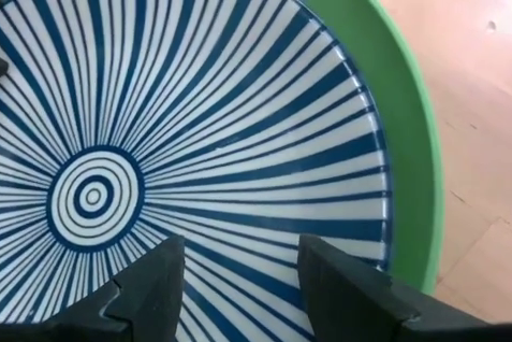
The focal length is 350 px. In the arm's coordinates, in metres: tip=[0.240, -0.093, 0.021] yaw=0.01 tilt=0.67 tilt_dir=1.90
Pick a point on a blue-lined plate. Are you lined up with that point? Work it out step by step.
Blue-lined plate: at (175, 119)
Going straight down, the gripper lands at: (259, 255)
Error right in the picture ≈ -0.035 m
Error up in the picture ≈ 0.059 m
Picture right, in the arm's axes = (cos(yaw), sin(yaw)) = (cos(0.01), sin(0.01)) = (1.000, 0.010)
Picture up, in the arm's axes = (-sin(yaw), cos(yaw)) = (-0.010, 1.000)
Move = error right × picture right + error up × picture up = -0.035 × (1.000, 0.010) + 0.059 × (-0.010, 1.000) = (-0.036, 0.059) m
Target = tip + move = (0.240, -0.093) + (-0.036, 0.059) = (0.204, -0.034) m
Distance to move = √((-0.036)² + 0.059²) = 0.069 m
Lined up (within 0.02 m)? 0.069 ≥ 0.02, so no
